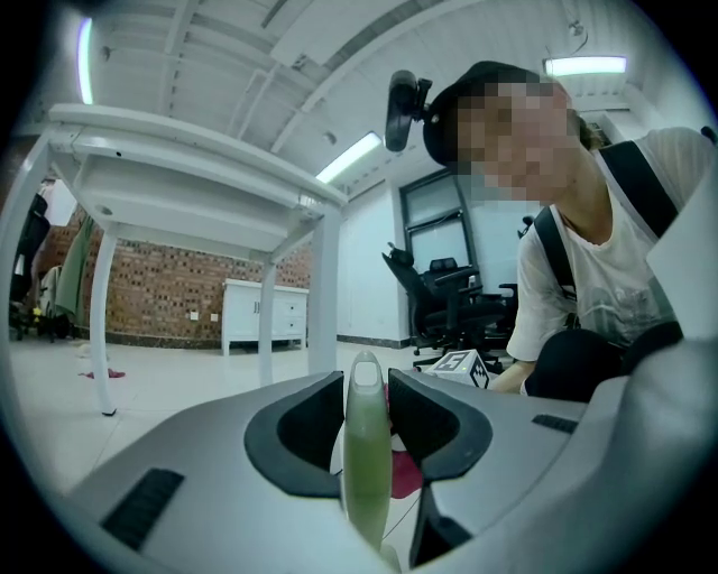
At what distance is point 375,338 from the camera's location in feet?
7.872

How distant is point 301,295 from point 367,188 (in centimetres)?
219.8

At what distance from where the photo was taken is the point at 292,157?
7.157 feet

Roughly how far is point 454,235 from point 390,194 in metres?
1.205

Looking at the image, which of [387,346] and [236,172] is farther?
[387,346]

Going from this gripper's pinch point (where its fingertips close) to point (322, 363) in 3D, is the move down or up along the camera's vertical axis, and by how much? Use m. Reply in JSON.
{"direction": "down", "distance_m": 0.119}

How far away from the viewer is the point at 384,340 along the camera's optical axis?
228.7cm

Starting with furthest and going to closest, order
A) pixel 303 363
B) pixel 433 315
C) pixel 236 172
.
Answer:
1. pixel 303 363
2. pixel 433 315
3. pixel 236 172

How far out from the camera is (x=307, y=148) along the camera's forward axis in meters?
2.067

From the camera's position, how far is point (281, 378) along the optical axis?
1.076m

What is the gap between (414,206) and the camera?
2612mm

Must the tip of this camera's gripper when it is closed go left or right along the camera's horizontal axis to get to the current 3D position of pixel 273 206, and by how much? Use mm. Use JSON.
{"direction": "left", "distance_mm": 223}

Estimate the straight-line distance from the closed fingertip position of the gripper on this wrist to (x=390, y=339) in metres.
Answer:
2.233

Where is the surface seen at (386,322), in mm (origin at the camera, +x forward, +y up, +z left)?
(2304, -498, -287)

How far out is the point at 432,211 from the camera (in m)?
2.382

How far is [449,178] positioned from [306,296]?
9.102 feet

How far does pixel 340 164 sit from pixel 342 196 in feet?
7.133

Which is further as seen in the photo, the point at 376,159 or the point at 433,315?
the point at 376,159

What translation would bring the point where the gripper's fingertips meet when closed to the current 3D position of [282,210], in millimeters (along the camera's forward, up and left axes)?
(249, 236, 207)

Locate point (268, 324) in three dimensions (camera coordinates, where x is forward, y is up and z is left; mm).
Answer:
(708, -176, 448)

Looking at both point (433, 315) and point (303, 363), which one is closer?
point (433, 315)

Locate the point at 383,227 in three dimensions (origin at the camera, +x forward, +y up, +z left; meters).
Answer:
(2.546, 0.932, -0.270)

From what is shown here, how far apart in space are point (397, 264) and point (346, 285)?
5.528 ft

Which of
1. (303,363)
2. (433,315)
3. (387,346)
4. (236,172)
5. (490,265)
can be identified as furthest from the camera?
(387,346)

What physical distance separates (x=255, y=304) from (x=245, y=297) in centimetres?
13.4

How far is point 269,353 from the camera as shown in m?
0.688

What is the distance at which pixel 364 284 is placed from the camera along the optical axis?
2678mm
